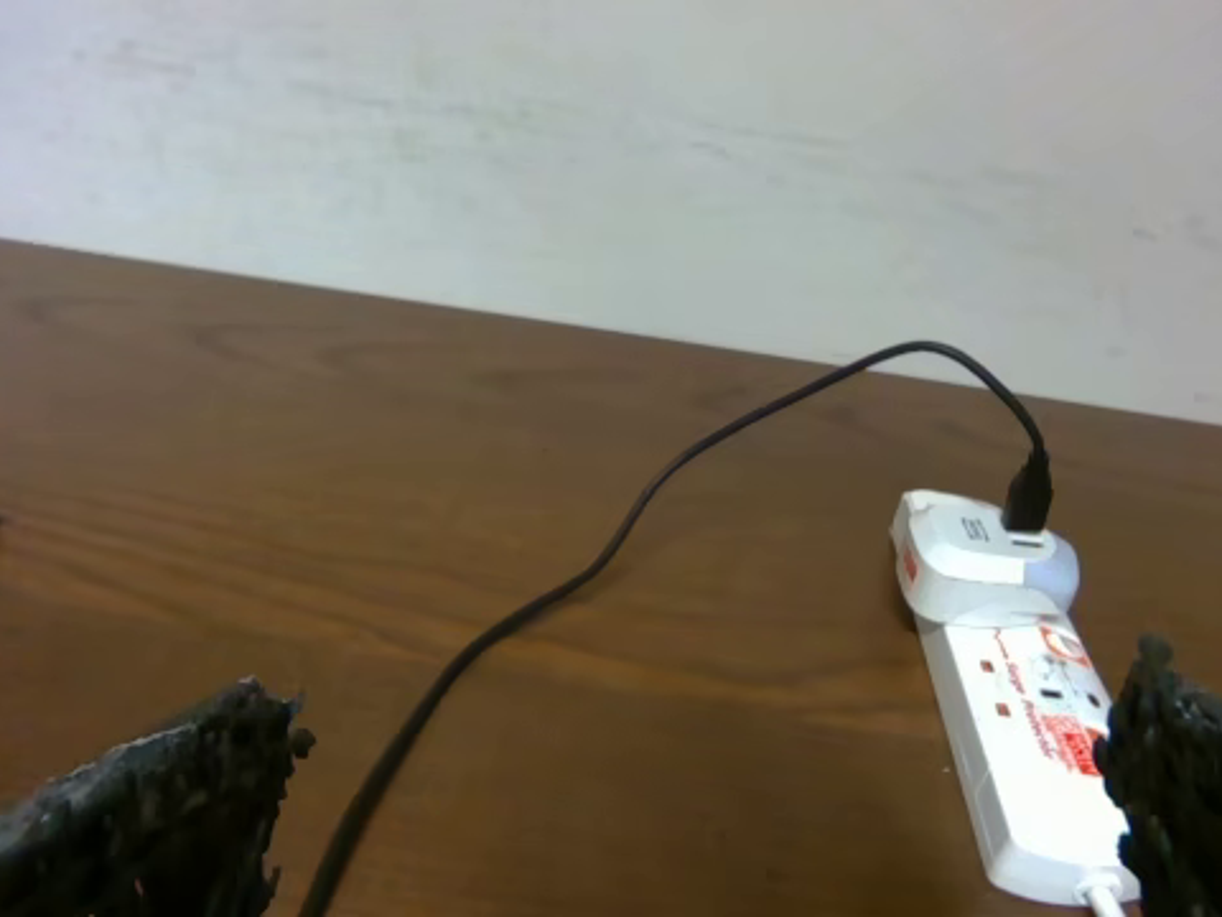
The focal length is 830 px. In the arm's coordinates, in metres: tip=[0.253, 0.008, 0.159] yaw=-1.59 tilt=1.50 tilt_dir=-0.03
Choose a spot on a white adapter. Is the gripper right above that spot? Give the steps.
White adapter: at (986, 576)
Spot straight below the gripper: below the image
Gap right in the image ≈ 0.136 m
Gap up in the image ≈ 0.202 m
Image right, in the arm's axes = (cos(yaw), sin(yaw)) = (cos(-1.59), sin(-1.59)) = (-0.019, -1.000)
Image up, in the arm's axes = (-sin(yaw), cos(yaw)) = (1.000, -0.019)
Move = gap right × image right + gap up × image up = 0.136 × (-0.019, -1.000) + 0.202 × (1.000, -0.019) = (0.199, -0.140) m
Target = tip + move = (0.253, 0.008) + (0.199, -0.140) = (0.452, -0.132) m
Length of the move = √(0.199² + (-0.140)²) = 0.243 m
Lined up (within 0.02 m)? 0.243 ≥ 0.02, so no
